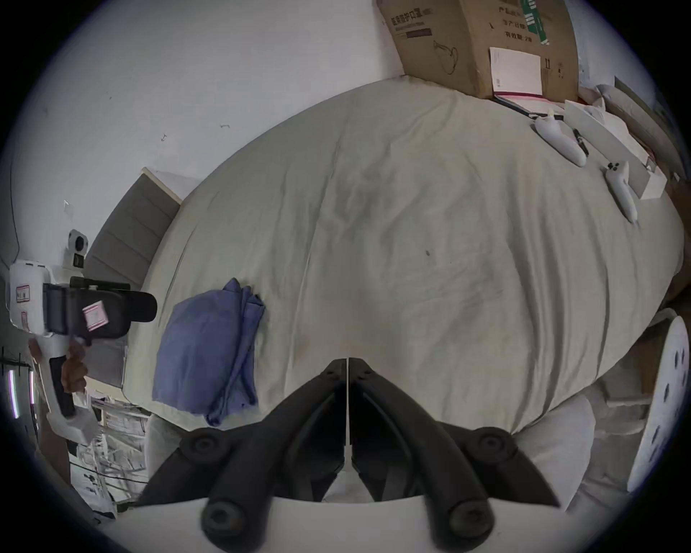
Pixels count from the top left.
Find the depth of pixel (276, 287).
0.248 m

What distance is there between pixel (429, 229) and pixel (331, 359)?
0.165 m

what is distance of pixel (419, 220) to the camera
0.213 m

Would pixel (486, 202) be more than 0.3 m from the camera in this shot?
no

